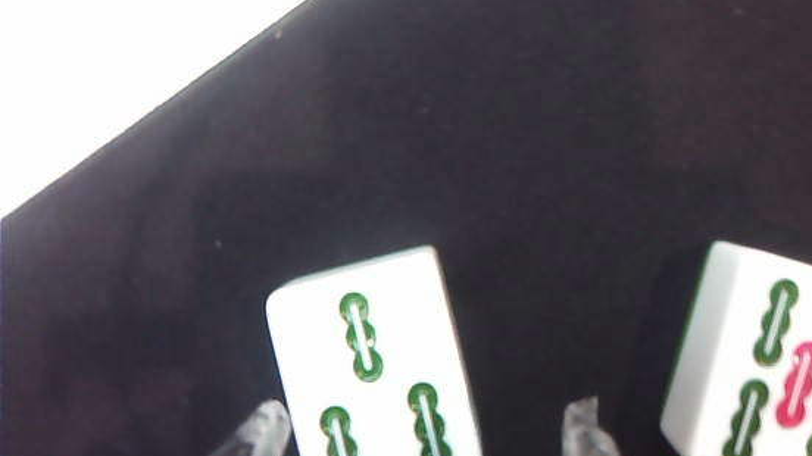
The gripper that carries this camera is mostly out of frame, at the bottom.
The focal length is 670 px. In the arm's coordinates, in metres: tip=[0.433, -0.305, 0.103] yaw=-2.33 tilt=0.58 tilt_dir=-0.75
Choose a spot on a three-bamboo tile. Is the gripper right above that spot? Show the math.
Three-bamboo tile: pixel (374, 377)
Where the gripper would land: (433, 388)
Error right in the picture ≈ -0.011 m
Error up in the picture ≈ 0.002 m
Picture right, in the arm's axes = (cos(yaw), sin(yaw)) = (cos(-2.33), sin(-2.33)) = (-0.688, -0.725)
Picture up, in the arm's axes = (-sin(yaw), cos(yaw)) = (0.725, -0.688)
Move = error right × picture right + error up × picture up = -0.011 × (-0.688, -0.725) + 0.002 × (0.725, -0.688) = (0.009, 0.007) m
New position = tip + move = (0.433, -0.305) + (0.009, 0.007) = (0.442, -0.298) m
Distance to move = √(0.009² + 0.007²) = 0.011 m
Lined up (within 0.02 m)? 0.011 < 0.02, so yes
